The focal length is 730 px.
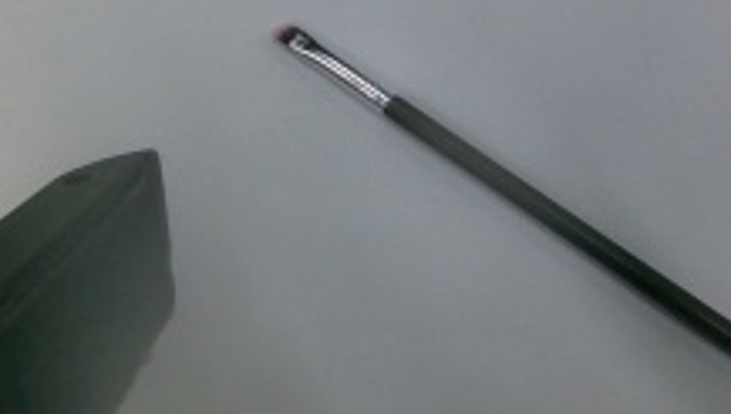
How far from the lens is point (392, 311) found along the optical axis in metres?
0.17

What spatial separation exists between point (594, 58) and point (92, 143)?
0.13 meters

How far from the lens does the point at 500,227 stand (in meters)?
0.17

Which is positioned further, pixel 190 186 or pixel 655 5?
pixel 190 186

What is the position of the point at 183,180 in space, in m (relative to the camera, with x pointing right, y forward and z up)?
(-0.045, 0.189, 0.007)

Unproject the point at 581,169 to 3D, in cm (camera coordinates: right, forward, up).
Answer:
(5.1, 16.9, 0.9)

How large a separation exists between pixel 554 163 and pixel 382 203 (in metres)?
0.04

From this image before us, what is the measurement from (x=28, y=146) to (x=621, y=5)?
0.510 ft

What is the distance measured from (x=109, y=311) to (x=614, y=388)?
4.94 inches

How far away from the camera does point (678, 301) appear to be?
6.29 inches

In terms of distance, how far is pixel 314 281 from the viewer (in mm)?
179

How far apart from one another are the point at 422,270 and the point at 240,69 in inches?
2.72

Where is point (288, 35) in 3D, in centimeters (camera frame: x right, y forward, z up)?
(-1.9, 18.6, 4.4)

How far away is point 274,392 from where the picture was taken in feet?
0.59

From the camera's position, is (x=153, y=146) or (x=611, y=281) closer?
(x=611, y=281)

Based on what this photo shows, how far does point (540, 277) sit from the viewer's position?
0.17 meters

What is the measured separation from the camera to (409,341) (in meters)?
0.17

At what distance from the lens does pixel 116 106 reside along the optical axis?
19.4cm

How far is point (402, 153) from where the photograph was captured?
178 mm
